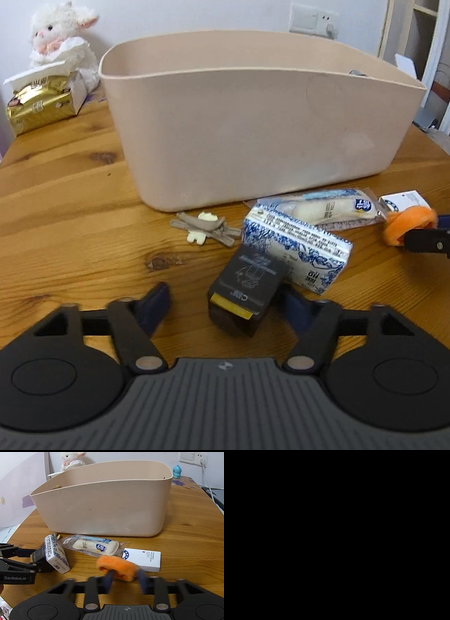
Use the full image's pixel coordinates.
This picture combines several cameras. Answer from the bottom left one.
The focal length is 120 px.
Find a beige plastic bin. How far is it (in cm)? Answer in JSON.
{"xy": [104, 502], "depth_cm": 16.7}
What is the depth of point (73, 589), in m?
0.08
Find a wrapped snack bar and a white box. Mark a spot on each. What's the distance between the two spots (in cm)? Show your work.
Wrapped snack bar: at (94, 545), depth ≈ 19.9 cm
White box: at (142, 560), depth ≈ 18.2 cm
Offset across the image ≈ 8.2 cm
Depth offset = 19.9 − 18.2 = 1.7 cm
Total distance = √(offset across the image² + depth offset²) = √(8.2² + 1.7²) = 8.4 cm
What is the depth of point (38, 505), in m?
0.19
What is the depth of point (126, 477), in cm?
31.0
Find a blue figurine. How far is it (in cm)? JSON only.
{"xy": [176, 471], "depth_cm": 48.4}
